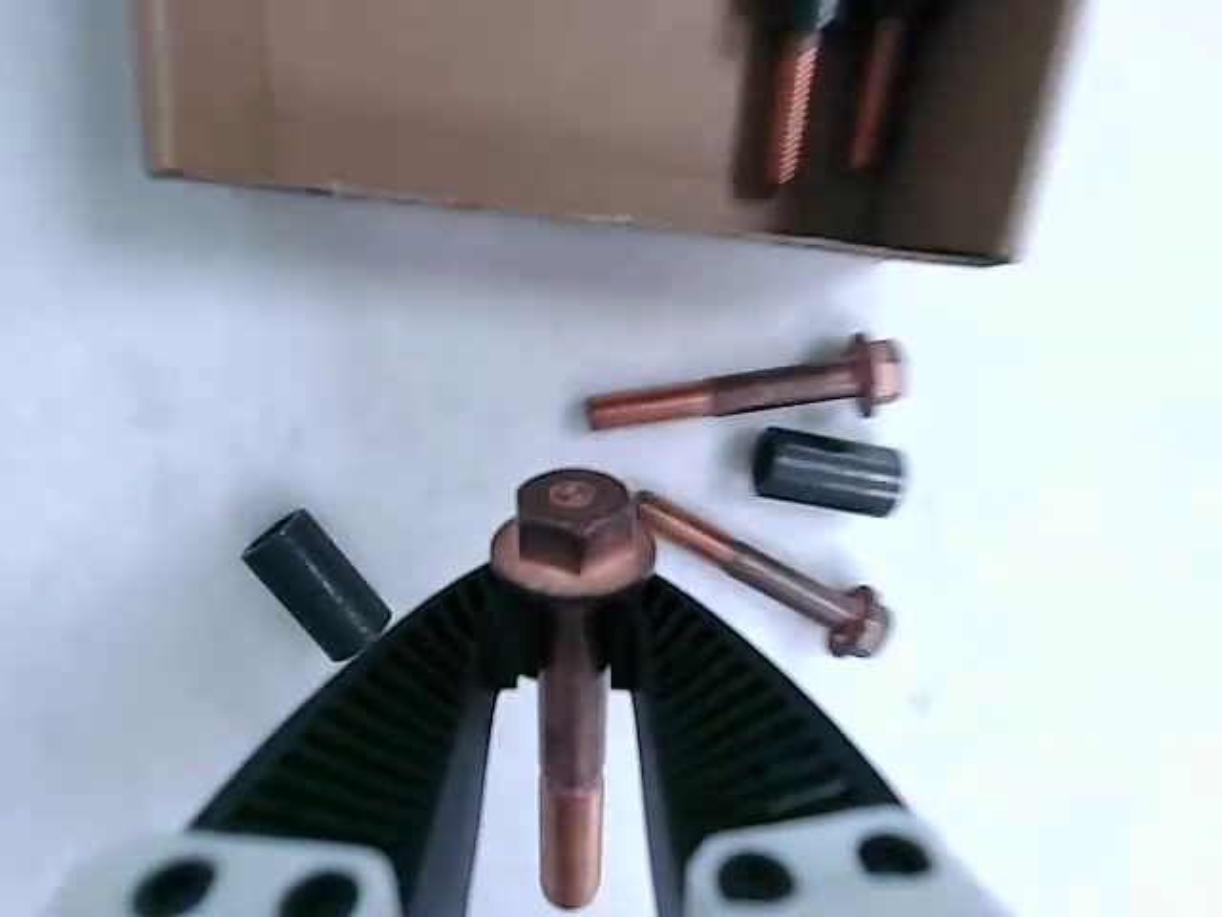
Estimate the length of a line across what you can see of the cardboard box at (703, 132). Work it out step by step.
Real size: about 16.0 cm
Opposite edges: (142, 132), (1045, 132)
Apparent size = 1045 - 142 = 903 px
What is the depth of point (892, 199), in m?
0.208
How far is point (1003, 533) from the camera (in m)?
0.244
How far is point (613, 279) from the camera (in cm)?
21.7
